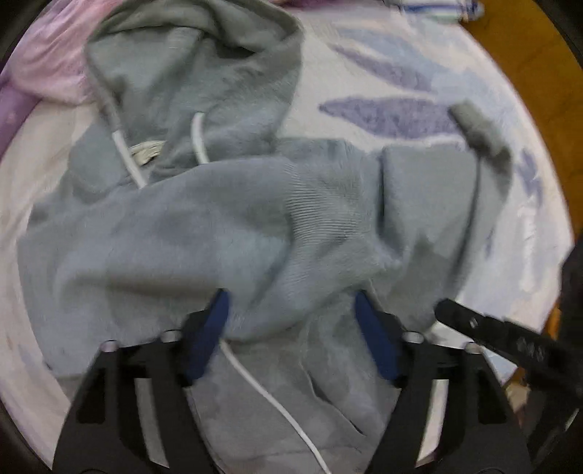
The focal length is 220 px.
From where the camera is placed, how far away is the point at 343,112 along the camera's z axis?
0.190m

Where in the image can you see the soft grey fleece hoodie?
(226,226)

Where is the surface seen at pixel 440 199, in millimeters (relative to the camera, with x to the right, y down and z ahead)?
(135, -31, 168)

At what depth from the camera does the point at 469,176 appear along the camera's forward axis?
0.597ft

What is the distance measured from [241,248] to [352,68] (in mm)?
238

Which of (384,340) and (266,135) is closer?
(384,340)

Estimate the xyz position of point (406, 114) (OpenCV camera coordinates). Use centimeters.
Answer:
(13.0, -13.5, 20.2)

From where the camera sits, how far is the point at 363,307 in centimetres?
10.4

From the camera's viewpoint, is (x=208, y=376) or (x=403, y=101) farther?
(x=403, y=101)

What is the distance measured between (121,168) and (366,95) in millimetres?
265

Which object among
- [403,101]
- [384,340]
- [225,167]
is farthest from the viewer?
[403,101]

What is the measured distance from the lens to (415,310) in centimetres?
16.1

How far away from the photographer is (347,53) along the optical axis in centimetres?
20.5

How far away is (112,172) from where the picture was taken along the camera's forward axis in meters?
0.159

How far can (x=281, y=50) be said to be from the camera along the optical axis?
0.164 metres

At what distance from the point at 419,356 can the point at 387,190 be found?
0.125 m

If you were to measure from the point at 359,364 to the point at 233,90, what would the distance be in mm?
267

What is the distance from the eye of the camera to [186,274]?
134mm
